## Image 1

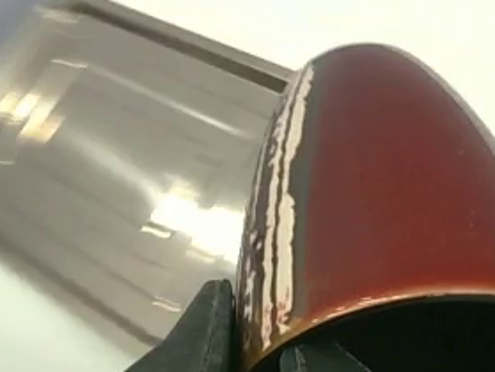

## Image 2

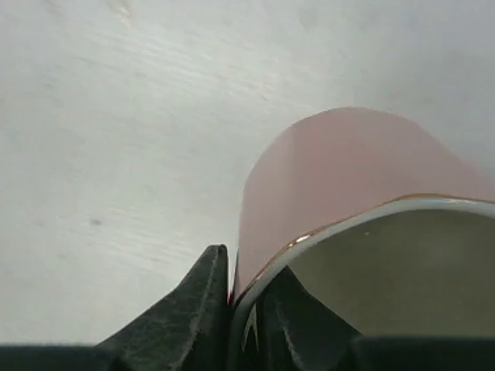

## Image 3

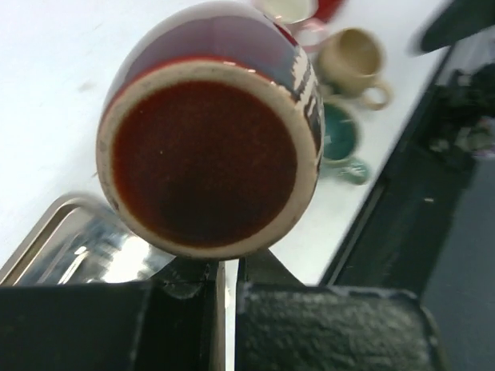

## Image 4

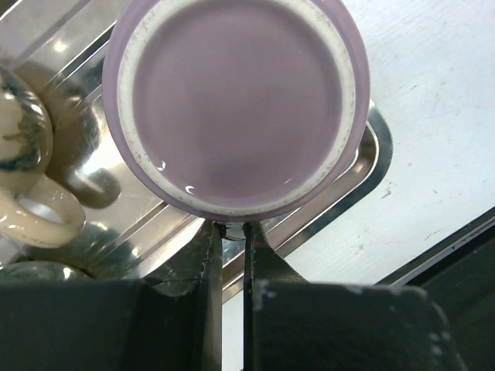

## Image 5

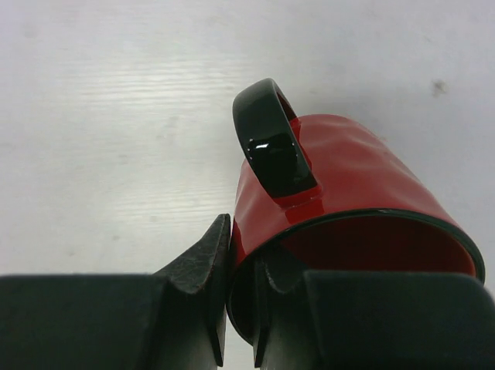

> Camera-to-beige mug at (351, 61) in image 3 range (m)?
0.492
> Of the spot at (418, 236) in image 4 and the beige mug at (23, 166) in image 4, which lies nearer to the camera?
beige mug at (23, 166) in image 4
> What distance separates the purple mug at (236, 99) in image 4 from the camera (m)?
0.095
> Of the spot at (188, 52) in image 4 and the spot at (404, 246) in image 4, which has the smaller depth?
spot at (188, 52) in image 4
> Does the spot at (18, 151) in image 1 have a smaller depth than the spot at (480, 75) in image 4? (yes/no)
No.
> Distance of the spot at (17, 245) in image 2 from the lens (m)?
0.322
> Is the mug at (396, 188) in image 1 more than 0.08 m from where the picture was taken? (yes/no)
Yes.
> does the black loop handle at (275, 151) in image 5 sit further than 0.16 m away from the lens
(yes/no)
No.
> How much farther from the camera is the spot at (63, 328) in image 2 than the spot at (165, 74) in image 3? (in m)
0.258
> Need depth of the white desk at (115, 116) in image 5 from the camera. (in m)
0.231
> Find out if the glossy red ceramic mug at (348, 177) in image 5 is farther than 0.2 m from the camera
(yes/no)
No.
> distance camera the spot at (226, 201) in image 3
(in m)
0.080
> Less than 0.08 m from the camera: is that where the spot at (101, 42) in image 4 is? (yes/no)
No.
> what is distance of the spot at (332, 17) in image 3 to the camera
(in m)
0.580
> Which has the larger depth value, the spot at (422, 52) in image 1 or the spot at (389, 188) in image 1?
spot at (422, 52) in image 1
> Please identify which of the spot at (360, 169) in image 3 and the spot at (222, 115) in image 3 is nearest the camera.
spot at (222, 115) in image 3
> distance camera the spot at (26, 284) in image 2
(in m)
0.325
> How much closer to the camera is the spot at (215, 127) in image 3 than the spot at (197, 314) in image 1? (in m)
0.049
